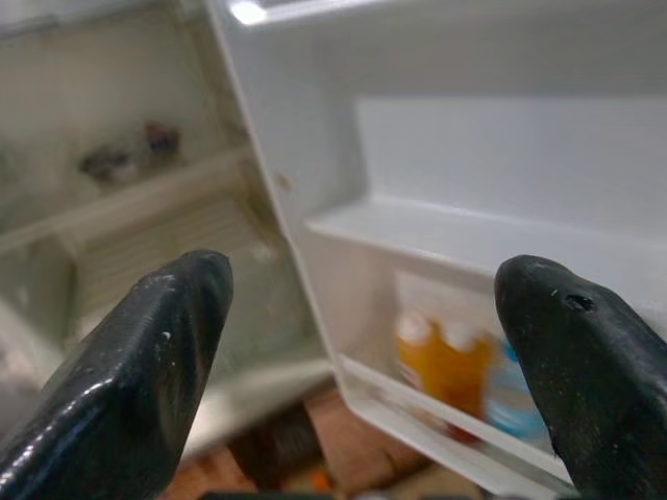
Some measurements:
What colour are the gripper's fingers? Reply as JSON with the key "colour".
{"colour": "black"}
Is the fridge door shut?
No, the fridge door is open.
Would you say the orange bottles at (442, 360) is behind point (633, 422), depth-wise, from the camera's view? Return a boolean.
True
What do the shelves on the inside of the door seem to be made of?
They seem to be made of plastic.
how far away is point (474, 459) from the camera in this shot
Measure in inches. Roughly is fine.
19 inches
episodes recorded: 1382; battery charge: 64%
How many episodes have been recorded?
1382 episodes have been recorded.
